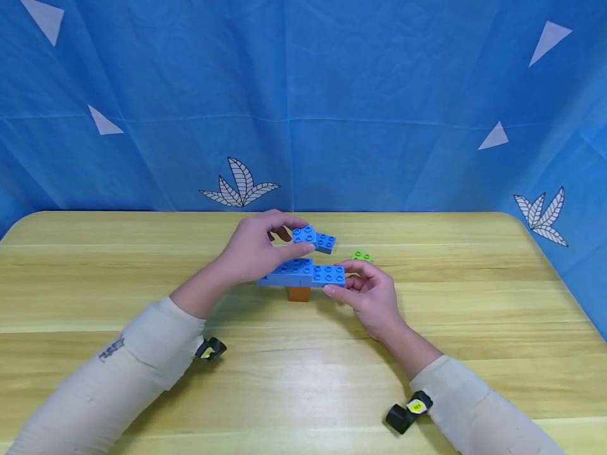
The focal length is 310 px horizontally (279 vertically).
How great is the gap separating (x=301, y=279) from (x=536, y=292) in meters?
0.415

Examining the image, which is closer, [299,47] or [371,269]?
[299,47]

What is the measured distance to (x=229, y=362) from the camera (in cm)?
42.7

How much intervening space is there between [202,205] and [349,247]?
30.5 cm

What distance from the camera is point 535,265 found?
0.565m

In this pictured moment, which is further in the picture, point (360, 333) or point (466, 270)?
point (466, 270)

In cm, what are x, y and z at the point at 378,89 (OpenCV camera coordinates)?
(10.6, -21.9, 43.7)

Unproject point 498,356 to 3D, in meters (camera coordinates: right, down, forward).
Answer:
(0.287, 0.211, 0.451)

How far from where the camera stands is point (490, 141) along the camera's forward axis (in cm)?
49.2

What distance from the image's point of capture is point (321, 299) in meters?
0.504

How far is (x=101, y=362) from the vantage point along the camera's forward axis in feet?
0.996

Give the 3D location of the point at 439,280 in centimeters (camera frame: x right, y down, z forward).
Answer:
(23.7, 10.3, 53.5)

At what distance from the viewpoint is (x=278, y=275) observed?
0.433 m

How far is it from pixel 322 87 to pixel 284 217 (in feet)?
0.701

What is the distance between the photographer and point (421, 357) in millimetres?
388

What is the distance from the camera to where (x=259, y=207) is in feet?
2.065

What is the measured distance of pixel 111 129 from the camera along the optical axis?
0.481m

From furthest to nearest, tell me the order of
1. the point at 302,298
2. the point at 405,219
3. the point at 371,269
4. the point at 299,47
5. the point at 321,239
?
the point at 405,219 > the point at 321,239 > the point at 302,298 > the point at 371,269 > the point at 299,47

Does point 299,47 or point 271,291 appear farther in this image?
point 271,291

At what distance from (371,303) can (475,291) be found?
0.226 meters

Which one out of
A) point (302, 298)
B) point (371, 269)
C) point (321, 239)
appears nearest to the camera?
point (371, 269)

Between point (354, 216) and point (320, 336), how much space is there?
30.6 cm

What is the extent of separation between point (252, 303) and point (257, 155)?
276 mm
